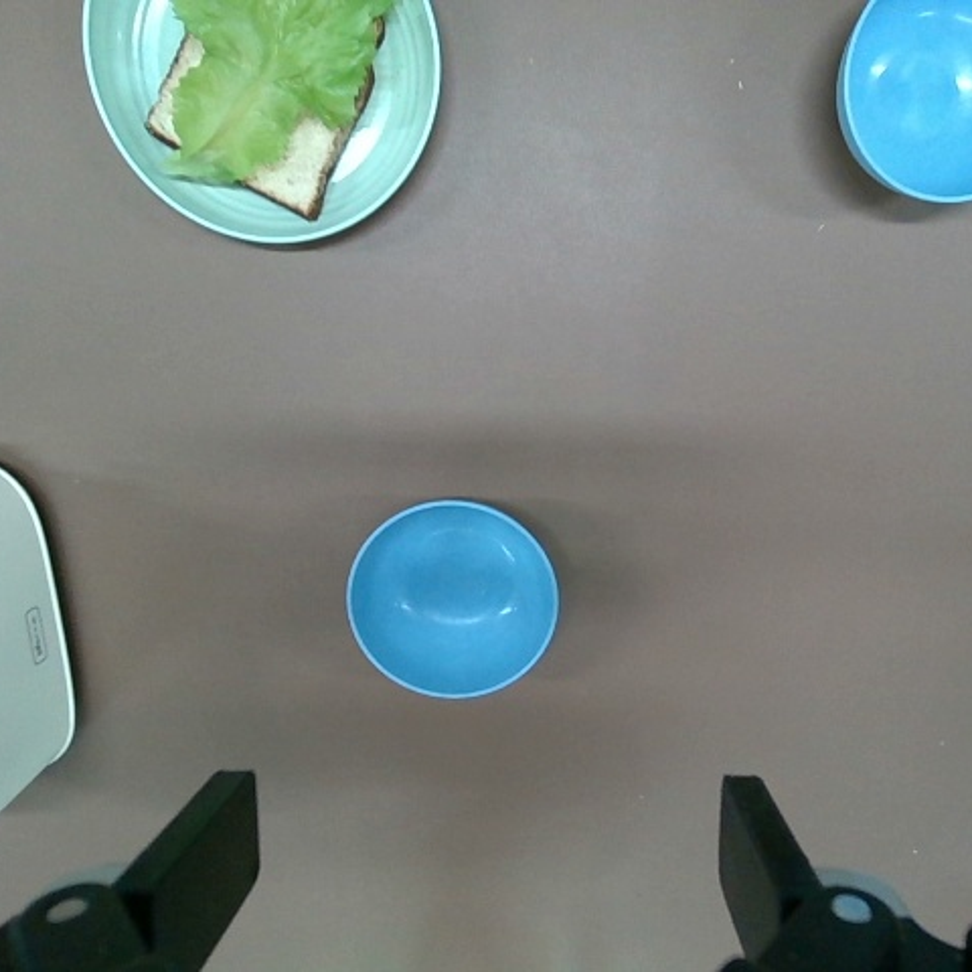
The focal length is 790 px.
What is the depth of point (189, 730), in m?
0.571
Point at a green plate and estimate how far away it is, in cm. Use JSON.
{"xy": [128, 35], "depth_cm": 44.3}
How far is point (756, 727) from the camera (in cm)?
58.6
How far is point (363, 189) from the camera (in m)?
0.469
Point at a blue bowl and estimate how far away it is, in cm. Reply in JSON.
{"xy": [452, 592], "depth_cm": 53.8}
